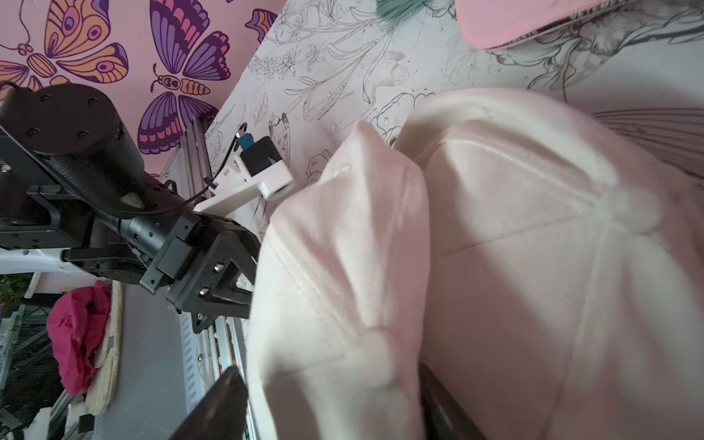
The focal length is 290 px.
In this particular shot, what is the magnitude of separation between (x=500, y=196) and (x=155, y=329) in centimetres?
56.6

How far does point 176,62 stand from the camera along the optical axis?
49.6cm

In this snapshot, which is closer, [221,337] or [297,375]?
[297,375]

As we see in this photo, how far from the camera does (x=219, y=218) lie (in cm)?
23.0

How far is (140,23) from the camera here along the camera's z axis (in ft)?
1.427

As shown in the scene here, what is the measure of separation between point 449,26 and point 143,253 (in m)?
0.317

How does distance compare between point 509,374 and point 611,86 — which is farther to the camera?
point 611,86

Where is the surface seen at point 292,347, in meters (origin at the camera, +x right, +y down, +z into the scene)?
(-0.018, 0.035, 0.082)

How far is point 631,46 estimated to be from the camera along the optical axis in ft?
0.587

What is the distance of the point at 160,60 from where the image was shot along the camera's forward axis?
0.483 m

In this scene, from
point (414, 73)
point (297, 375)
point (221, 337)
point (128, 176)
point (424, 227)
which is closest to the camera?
point (297, 375)

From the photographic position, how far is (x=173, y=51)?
0.482 meters

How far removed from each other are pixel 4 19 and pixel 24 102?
0.409 metres

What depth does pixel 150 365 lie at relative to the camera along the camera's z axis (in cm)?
44.9

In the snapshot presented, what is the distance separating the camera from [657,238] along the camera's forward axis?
0.084 metres

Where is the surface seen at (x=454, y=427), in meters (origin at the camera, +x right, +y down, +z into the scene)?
(0.023, 0.043, 0.067)

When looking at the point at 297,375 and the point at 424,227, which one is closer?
the point at 297,375

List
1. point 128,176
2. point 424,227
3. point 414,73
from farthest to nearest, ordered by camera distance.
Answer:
point 414,73
point 128,176
point 424,227

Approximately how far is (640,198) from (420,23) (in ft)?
0.831

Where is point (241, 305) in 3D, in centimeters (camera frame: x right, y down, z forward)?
(-9.0, 6.4, 22.3)

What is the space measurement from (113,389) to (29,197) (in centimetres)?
49.1

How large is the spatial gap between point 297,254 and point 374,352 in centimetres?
3.6

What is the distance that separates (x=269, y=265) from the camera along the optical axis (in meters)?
0.095
